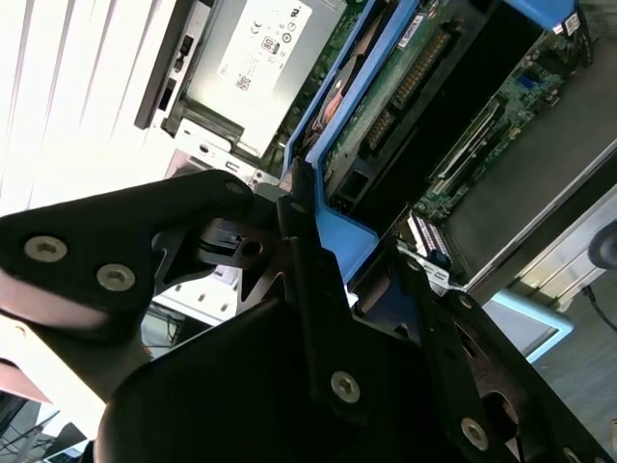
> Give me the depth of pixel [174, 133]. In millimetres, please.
304 millimetres
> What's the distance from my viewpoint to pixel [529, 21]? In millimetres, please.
104 millimetres
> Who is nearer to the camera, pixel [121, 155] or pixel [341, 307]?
Pixel [341, 307]
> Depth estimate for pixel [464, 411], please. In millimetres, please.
73 millimetres
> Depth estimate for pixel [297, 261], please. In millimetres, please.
89 millimetres
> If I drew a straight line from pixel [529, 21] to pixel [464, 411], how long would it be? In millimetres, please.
103 millimetres
